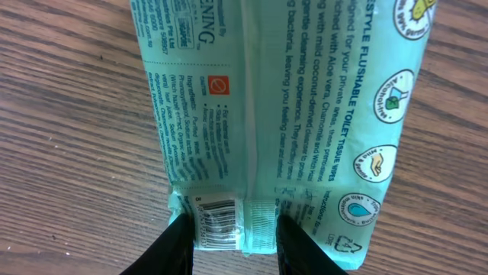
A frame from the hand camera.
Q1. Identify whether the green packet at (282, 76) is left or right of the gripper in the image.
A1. right

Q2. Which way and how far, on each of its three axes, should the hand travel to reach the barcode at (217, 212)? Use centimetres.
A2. 0.8 centimetres to the left / 0.9 centimetres up / 0.2 centimetres back

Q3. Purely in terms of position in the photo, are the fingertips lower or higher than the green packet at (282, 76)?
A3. lower

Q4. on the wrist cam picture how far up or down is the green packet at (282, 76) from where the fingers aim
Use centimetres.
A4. 5.8 centimetres up

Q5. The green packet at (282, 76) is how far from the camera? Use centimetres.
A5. about 6.6 centimetres

